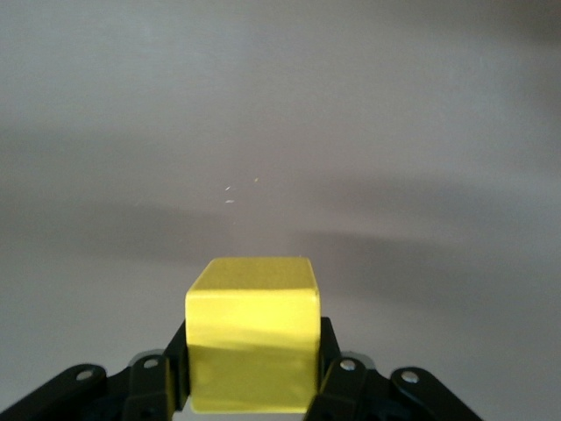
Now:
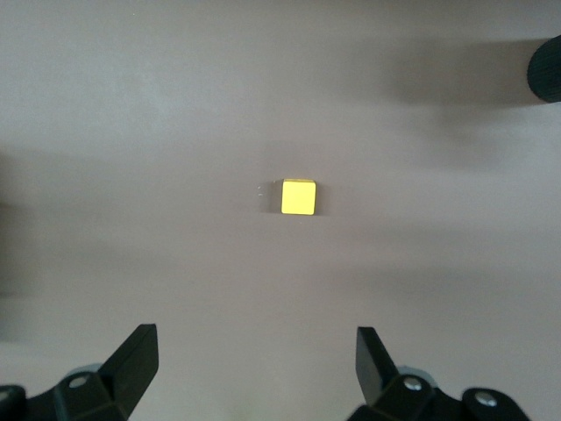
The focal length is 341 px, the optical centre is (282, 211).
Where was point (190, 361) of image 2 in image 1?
out of view
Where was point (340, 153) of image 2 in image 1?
[384, 138]
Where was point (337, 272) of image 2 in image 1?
[353, 340]
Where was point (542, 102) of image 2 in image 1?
out of view
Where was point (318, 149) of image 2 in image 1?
[343, 126]
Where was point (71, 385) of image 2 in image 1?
on the gripper
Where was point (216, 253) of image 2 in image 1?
[149, 292]
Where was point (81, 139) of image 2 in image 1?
out of view
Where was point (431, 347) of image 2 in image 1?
out of view
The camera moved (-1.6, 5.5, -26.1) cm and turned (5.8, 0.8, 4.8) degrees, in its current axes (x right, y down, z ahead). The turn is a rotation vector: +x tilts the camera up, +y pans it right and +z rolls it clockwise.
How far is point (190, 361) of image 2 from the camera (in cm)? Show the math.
Same point in image 1: out of view, so can't triangulate
Estimated depth ≈ 64.0 cm
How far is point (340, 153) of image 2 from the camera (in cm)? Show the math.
Same point in image 1: (384, 138)
Lens distortion: small
With the camera's turn undone = (384, 138) rotated by (-5.8, -0.8, -4.8) degrees = (372, 166)
Parallax in x = 372 − 340 = 32 px
Pixels from centre = 372 − 282 = 90 px
Depth = (focal length × move right − pixels from centre × move ahead) / parallax = (341 × (-1.6) − 90 × (-26.1)) / 32 = (-545.6 − (-2349)) / 32 = 1803.4 / 32 = 56.4 cm
